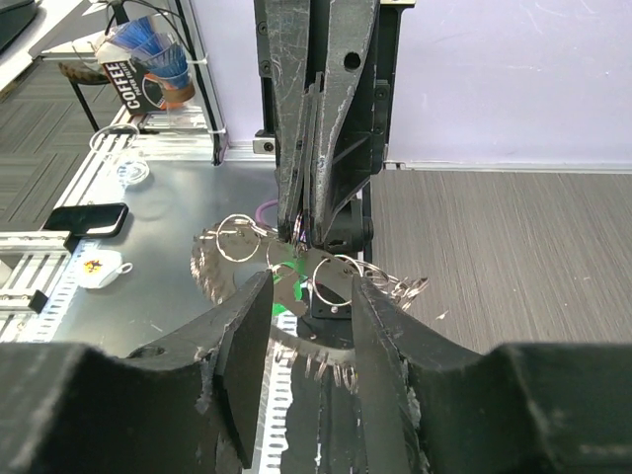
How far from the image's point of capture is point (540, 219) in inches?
26.37

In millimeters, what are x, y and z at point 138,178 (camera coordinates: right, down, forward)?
(-353, -115, 761)

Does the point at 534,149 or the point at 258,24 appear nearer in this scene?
the point at 258,24

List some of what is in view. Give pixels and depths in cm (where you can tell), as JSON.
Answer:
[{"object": "green-headed key", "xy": [284, 297]}, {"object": "phone", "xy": [87, 218], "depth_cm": 68.9}, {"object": "keyring", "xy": [220, 257]}]

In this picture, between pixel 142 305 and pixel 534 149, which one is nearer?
pixel 142 305

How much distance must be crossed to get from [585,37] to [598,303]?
422 mm

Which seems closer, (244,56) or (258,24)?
(258,24)

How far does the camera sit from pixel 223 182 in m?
0.755

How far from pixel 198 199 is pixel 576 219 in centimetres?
67.7

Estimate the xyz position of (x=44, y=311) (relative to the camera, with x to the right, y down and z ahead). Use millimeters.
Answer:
(-421, 116, 590)

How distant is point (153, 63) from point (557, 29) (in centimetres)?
70.9

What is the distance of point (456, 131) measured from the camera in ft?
2.526

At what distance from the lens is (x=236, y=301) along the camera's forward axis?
11.0 cm

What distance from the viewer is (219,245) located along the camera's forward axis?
0.565 ft

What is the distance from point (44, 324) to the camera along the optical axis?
57.7cm

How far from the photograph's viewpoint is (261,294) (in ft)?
0.401

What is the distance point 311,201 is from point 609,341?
578mm

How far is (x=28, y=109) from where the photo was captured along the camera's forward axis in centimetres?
241.4
